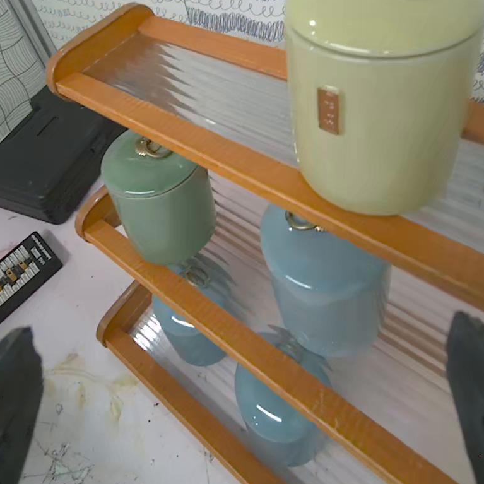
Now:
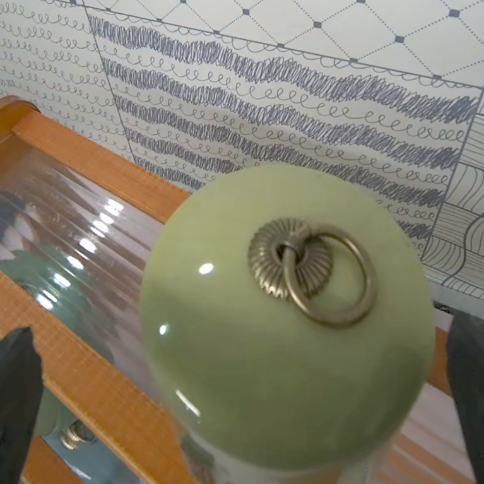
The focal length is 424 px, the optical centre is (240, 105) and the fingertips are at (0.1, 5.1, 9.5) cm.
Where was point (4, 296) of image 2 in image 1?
[157, 117]
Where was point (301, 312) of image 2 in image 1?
out of view
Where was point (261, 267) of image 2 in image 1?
out of view
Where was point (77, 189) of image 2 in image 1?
[195, 64]
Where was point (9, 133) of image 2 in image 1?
[135, 31]
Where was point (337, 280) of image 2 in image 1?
out of view
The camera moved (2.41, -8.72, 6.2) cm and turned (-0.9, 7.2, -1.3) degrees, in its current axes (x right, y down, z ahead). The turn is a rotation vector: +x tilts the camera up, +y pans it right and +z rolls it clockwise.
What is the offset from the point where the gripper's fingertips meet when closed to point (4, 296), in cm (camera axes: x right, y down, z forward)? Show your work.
Same point in image 1: (157, 117)
Lens distortion: small
Without the rotation = (157, 117) rotated by (0.9, -7.2, 1.3) degrees = (100, 108)
Disparity in y = 108 − 296 = -188 px
Pixels from centre = 108 − 105 = 3 px
Depth = (focal length × move down − pixels from centre × move ahead) / disparity = (424 × (-8.72) − 3 × 6.2) / (-188) = (-3697.28 − 18.6) / (-188) = -3715.88 / (-188) = 19.8 cm
Right of the camera ≈ -11.0 cm
Down from the camera ≈ 8.4 cm
From the fingertips = (right, down, depth) − fingertips = (-11.0, 8.4, 19.8) − (0.1, 5.1, 9.5) = (-11.1, 3.3, 10.3) cm
Between the fingers? no
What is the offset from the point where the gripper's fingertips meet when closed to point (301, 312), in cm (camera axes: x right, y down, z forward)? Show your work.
Same point in image 1: out of view, so can't triangulate
Estimated depth ≈ 9.9 cm
Right of the camera ≈ 1.4 cm
Down from the camera ≈ 4.5 cm
From the fingertips = (right, down, depth) − fingertips = (1.4, 4.5, 9.9) − (0.1, 5.1, 9.5) = (1.3, -0.6, 0.4) cm
Between the fingers? maybe
